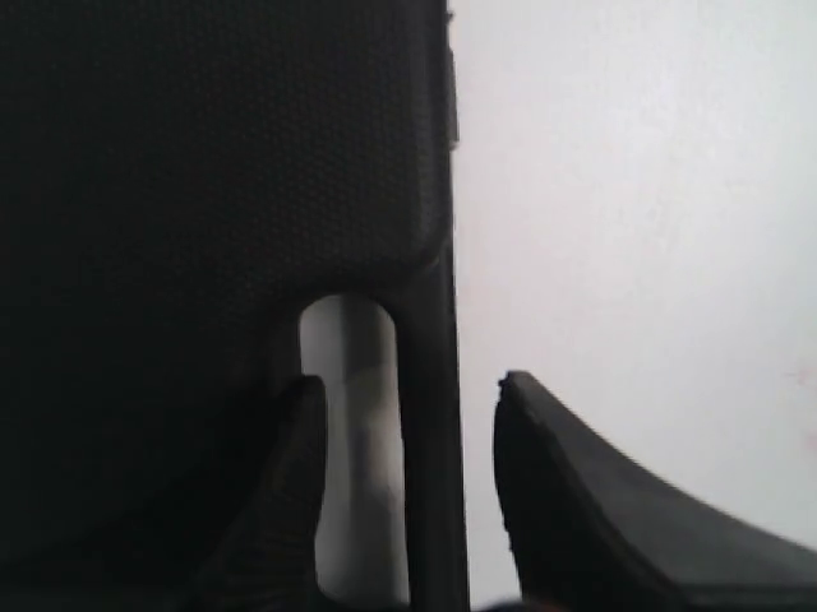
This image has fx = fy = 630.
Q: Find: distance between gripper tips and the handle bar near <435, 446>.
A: Distance from the claw tips to the handle bar near <435, 446> is estimated at 0.9 centimetres.
